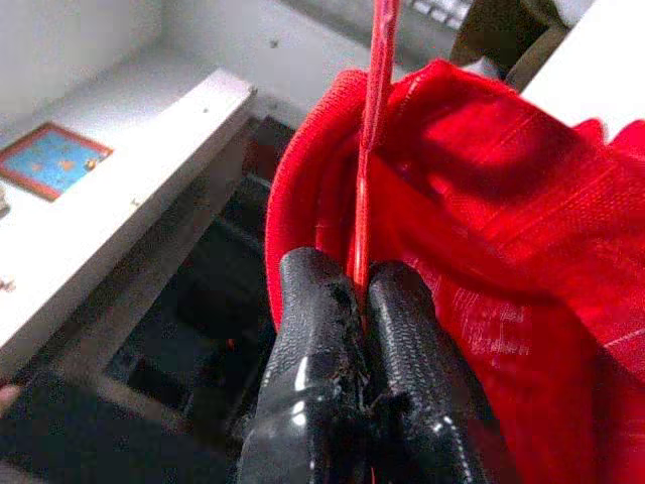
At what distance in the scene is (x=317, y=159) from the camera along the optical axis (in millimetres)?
130

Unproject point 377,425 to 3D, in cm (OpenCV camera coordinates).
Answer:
(0.8, 2.7, 5.9)

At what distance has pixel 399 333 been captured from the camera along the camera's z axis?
0.216ft

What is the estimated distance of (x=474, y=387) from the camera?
6.1 centimetres

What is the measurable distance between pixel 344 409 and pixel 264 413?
0.012 meters

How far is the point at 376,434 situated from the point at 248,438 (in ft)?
0.061

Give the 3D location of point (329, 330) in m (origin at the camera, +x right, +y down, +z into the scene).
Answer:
(0.001, 0.015, 0.064)

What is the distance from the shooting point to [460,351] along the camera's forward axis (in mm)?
67

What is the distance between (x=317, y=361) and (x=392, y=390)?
0.039ft

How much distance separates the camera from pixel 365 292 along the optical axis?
0.081 meters

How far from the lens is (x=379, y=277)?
8.1 centimetres

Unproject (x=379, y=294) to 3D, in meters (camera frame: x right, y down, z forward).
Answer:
(0.011, 0.011, 0.076)

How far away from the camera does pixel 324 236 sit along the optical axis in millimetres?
136

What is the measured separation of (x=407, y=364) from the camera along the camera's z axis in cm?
6.2

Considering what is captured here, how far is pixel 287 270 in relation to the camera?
0.279 feet
